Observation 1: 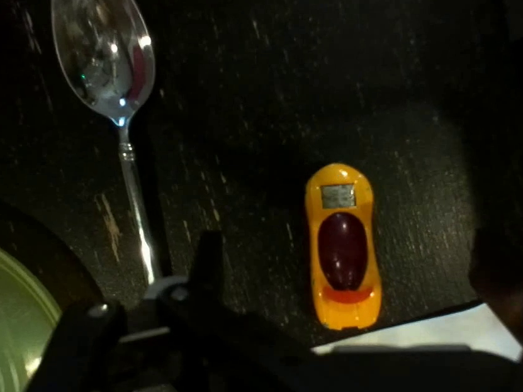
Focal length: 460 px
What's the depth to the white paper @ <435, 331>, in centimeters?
21.7
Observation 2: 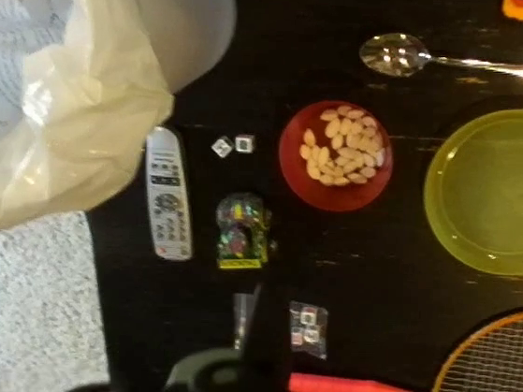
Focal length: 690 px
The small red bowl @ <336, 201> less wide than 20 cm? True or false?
true
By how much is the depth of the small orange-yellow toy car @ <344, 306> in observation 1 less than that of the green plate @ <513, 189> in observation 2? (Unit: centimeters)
54.9
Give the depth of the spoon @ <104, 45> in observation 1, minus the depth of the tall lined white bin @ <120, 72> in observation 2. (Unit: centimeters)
-26.9
